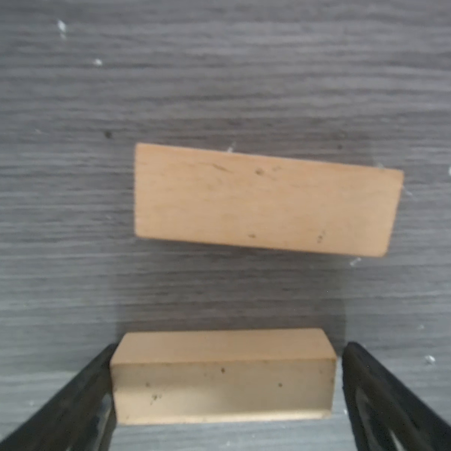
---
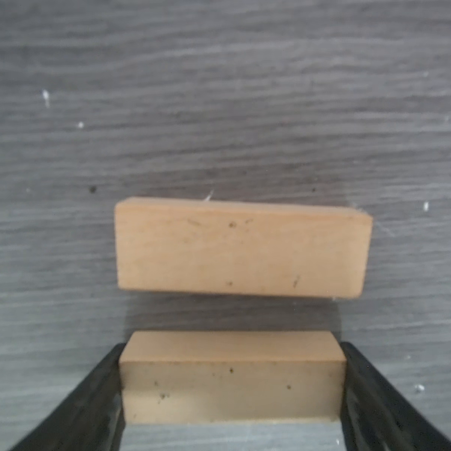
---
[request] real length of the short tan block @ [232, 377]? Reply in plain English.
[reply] I'd say 70 mm.
